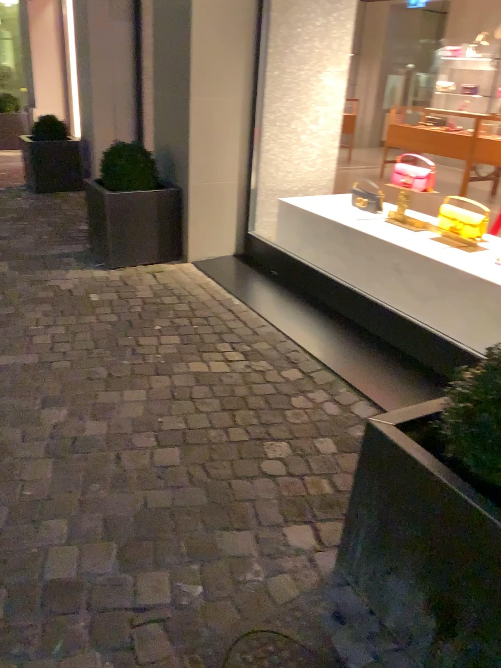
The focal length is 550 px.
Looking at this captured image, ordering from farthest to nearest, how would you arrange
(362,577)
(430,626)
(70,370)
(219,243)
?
1. (219,243)
2. (70,370)
3. (362,577)
4. (430,626)

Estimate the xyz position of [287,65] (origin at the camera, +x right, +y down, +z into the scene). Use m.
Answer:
(0.25, -1.76, 3.73)

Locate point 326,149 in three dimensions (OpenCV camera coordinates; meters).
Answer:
(0.57, -1.33, 4.14)

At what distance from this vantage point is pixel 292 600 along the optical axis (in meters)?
1.47

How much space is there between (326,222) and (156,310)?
119 cm

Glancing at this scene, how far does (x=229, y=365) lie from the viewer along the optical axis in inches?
103

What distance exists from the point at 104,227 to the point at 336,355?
182cm

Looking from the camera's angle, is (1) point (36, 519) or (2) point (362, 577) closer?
(2) point (362, 577)

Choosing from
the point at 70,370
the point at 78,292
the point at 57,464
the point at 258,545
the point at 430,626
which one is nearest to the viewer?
the point at 430,626

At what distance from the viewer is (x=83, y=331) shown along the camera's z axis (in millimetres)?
2836

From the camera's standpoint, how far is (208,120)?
363 cm

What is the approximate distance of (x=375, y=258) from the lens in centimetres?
312

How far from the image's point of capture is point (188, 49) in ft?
11.1

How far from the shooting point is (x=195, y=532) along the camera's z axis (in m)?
1.65

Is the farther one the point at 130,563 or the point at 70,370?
the point at 70,370

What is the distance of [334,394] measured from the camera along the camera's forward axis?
2.45 metres

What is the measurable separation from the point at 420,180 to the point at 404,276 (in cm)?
71

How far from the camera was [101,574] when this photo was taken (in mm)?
1482

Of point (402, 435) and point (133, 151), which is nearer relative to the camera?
point (402, 435)

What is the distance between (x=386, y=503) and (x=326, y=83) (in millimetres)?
3331

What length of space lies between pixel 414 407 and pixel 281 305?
6.11 ft

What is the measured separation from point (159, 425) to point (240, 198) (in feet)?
7.46

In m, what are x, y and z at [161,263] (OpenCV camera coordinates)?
(-0.62, -0.45, 3.93)
